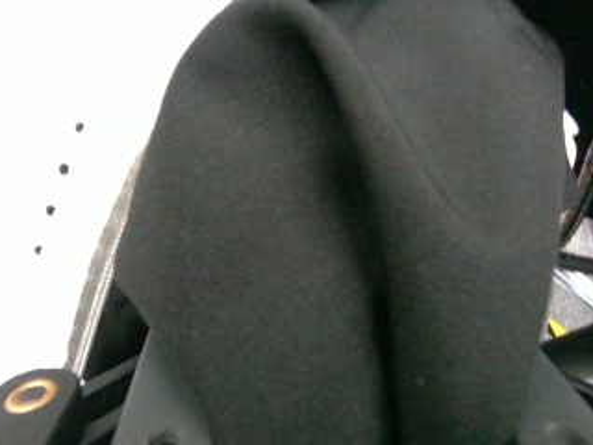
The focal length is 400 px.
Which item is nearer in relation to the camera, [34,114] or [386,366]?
[386,366]

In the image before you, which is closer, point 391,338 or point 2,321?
point 391,338

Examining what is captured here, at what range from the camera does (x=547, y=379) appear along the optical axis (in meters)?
0.062

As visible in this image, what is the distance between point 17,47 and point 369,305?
0.733ft

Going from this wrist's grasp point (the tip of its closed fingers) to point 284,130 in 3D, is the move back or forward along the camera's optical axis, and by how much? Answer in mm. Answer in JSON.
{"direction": "back", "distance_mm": 40}

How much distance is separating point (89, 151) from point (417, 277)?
0.180m

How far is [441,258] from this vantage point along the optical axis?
6.2 centimetres

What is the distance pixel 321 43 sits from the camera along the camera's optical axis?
7.3cm

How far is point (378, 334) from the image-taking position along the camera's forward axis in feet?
0.217

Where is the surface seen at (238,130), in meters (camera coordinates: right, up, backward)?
(-0.011, 0.017, -0.074)

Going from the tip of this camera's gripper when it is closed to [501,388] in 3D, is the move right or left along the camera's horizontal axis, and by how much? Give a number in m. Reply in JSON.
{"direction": "right", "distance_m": 0.025}

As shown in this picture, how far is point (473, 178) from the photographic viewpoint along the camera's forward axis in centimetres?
7.1

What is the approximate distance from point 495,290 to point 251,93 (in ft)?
0.176

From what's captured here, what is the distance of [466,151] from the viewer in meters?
0.073

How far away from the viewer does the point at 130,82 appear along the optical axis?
0.213 metres

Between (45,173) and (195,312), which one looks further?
(45,173)

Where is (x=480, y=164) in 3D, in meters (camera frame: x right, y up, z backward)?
(0.032, 0.010, -0.072)

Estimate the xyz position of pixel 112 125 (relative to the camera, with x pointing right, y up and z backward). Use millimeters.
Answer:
(-94, 50, -200)

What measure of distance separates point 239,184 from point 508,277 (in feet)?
0.150

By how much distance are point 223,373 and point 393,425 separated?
28 millimetres

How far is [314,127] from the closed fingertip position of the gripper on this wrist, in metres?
0.048

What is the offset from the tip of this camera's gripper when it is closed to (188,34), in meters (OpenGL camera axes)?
(-0.070, 0.121, -0.125)

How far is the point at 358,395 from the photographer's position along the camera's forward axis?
6.4 cm

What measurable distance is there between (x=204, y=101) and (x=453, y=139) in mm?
47

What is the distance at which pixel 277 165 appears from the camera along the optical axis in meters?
0.072
